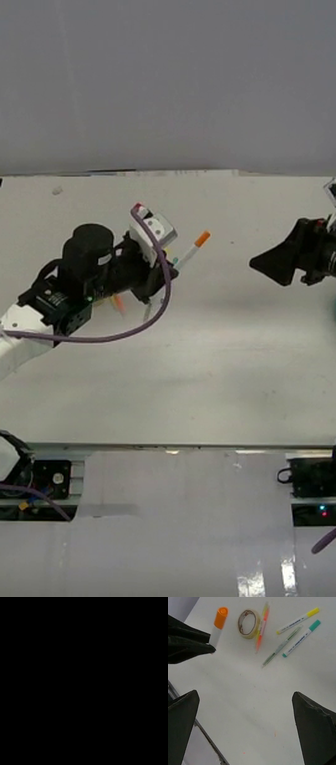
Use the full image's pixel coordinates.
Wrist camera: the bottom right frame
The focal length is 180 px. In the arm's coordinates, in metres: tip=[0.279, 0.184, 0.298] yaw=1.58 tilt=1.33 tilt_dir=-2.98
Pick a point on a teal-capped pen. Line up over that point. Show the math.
Teal-capped pen: pixel (302, 637)
Going straight down, the gripper lands at: (322, 727)
Offset right in the picture ~ -0.014 m
Offset up in the picture ~ 0.217 m
Picture right, in the arm's axes = (cos(yaw), sin(yaw)) = (cos(1.58), sin(1.58)) = (-0.009, 1.000)
Picture up, in the arm's axes = (-sin(yaw), cos(yaw)) = (-1.000, -0.009)
Move = offset right * picture right + offset up * picture up = -0.014 * (-0.009, 1.000) + 0.217 * (-1.000, -0.009) = (-0.217, -0.016) m
Goal = tip + move = (0.279, 0.184) + (-0.217, -0.016) = (0.062, 0.168) m
Distance to move = sqrt((-0.217)**2 + (-0.016)**2) = 0.218 m
Lined up to begin with (within 0.02 m)? 0.218 >= 0.02, so no
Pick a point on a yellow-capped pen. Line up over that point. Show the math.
Yellow-capped pen: pixel (298, 620)
Going straight down, the gripper lands at: (322, 727)
Offset right in the picture ~ -0.020 m
Offset up in the picture ~ 0.271 m
Picture right, in the arm's axes = (cos(yaw), sin(yaw)) = (cos(1.58), sin(1.58)) = (-0.009, 1.000)
Picture up, in the arm's axes = (-sin(yaw), cos(yaw)) = (-1.000, -0.009)
Move = offset right * picture right + offset up * picture up = -0.020 * (-0.009, 1.000) + 0.271 * (-1.000, -0.009) = (-0.271, -0.022) m
Goal = tip + move = (0.279, 0.184) + (-0.271, -0.022) = (0.008, 0.162) m
Distance to move = sqrt((-0.271)**2 + (-0.022)**2) = 0.272 m
Lined up to begin with (within 0.02 m)? 0.272 >= 0.02, so no
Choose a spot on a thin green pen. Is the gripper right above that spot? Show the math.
Thin green pen: pixel (280, 647)
Going straight down, the gripper lands at: (322, 727)
Offset right in the picture ~ -0.075 m
Offset up in the picture ~ 0.209 m
Picture right, in the arm's axes = (cos(yaw), sin(yaw)) = (cos(1.58), sin(1.58)) = (-0.009, 1.000)
Picture up, in the arm's axes = (-sin(yaw), cos(yaw)) = (-1.000, -0.009)
Move = offset right * picture right + offset up * picture up = -0.075 * (-0.009, 1.000) + 0.209 * (-1.000, -0.009) = (-0.208, -0.077) m
Goal = tip + move = (0.279, 0.184) + (-0.208, -0.077) = (0.071, 0.107) m
Distance to move = sqrt((-0.208)**2 + (-0.077)**2) = 0.222 m
Lined up (within 0.02 m)? 0.222 >= 0.02, so no
